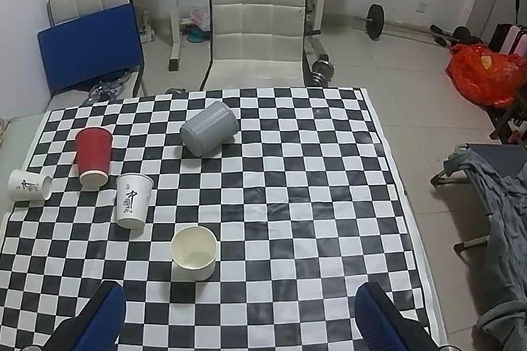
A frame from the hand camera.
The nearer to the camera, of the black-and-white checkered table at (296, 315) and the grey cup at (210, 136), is the black-and-white checkered table.
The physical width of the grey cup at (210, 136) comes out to 9 centimeters.
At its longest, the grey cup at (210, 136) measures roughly 12 centimeters.
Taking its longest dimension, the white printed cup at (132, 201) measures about 10 centimeters.
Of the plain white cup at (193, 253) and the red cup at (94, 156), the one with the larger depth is the red cup.
